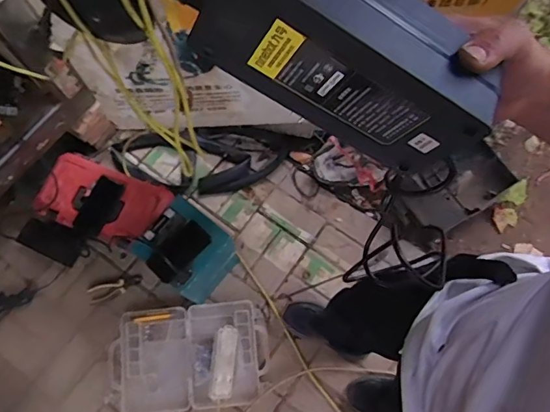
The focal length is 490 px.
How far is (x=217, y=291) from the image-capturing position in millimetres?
1417

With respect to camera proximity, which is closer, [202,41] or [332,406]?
[202,41]

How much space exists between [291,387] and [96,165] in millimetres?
822

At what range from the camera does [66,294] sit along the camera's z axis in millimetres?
1382

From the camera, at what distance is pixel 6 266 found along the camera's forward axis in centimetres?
141.2

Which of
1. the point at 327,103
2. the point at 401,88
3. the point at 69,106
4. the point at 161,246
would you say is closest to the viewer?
the point at 401,88

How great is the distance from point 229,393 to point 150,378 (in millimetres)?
223

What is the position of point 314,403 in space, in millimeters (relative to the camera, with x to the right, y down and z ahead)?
(110, 546, 1343)

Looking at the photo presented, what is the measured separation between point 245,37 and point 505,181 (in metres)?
1.438

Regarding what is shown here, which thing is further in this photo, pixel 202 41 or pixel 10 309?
pixel 10 309

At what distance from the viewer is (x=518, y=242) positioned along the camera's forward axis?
59.36 inches

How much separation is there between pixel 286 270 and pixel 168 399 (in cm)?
48.5

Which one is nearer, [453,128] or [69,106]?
[453,128]

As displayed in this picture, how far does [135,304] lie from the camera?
1.393 m

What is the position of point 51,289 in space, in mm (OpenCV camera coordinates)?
(-641, 240, 1395)

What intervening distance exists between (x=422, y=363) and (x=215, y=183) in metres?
1.053

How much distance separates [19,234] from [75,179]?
273 mm

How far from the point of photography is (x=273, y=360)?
1361 mm

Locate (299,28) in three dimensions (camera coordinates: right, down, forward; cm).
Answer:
(1.4, -10.5, 28.7)

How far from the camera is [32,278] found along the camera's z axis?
4.622 ft

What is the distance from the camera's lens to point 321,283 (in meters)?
1.453

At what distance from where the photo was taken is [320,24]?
28.1 cm

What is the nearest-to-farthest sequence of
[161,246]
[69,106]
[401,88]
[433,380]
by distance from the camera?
1. [401,88]
2. [433,380]
3. [161,246]
4. [69,106]
